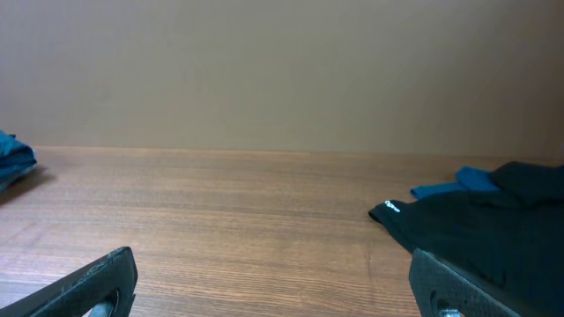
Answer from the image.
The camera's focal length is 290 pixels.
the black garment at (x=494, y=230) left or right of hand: Right.
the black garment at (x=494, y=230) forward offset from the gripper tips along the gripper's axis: 22.5 cm.
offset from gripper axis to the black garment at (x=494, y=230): Right by 27.8 cm / down by 16.7 cm.
